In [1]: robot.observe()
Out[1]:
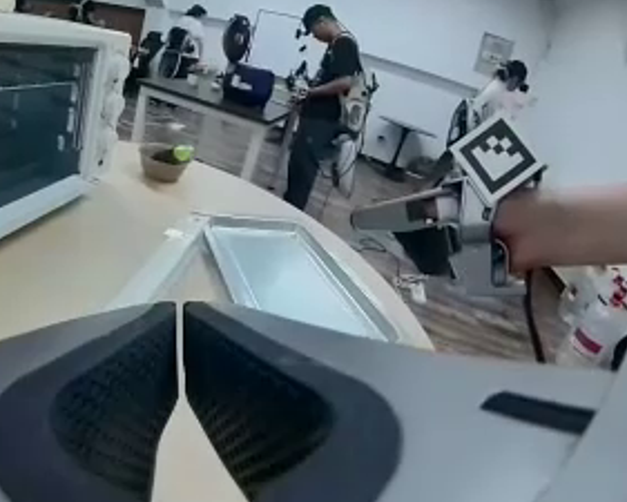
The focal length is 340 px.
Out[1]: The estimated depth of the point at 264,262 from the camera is 21 in.
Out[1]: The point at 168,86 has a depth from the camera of 62 in.
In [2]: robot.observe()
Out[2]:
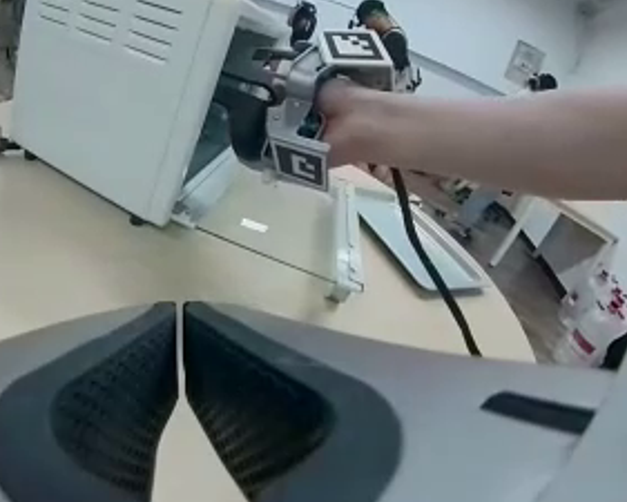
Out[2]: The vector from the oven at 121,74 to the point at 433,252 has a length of 25 in.
